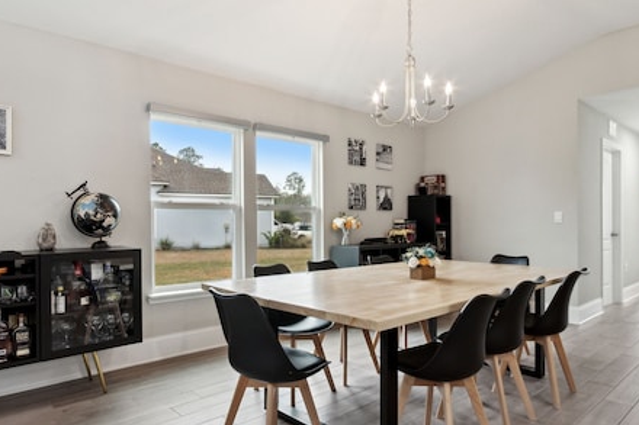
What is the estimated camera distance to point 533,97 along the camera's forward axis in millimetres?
5148

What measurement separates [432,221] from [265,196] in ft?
7.80

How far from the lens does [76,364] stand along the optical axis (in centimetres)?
311

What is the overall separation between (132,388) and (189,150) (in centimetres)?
202

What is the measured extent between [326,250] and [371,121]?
1.74 metres

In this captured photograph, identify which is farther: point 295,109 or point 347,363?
point 295,109

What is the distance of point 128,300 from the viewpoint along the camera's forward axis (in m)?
3.15

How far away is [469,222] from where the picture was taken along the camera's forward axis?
228 inches

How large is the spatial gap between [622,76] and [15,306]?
564 cm

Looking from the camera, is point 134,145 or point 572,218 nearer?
point 134,145

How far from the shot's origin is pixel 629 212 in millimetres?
6529

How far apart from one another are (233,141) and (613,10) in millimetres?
3705

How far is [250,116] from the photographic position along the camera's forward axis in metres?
4.21

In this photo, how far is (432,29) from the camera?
3.94 metres

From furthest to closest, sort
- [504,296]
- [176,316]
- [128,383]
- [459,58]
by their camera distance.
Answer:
[459,58], [176,316], [128,383], [504,296]

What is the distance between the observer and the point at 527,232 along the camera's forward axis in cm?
523

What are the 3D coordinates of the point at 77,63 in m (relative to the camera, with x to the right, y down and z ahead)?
(-1.80, -1.11, 3.18)

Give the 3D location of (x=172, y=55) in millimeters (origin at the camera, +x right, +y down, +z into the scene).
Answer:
(-1222, -1292, 3574)

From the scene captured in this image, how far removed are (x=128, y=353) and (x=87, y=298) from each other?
64 cm

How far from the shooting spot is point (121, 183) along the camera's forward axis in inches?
133

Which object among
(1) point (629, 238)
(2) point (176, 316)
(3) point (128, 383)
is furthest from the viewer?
(1) point (629, 238)

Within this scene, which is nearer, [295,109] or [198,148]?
[198,148]

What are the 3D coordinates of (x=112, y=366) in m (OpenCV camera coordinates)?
(-1.61, 1.20, 3.27)
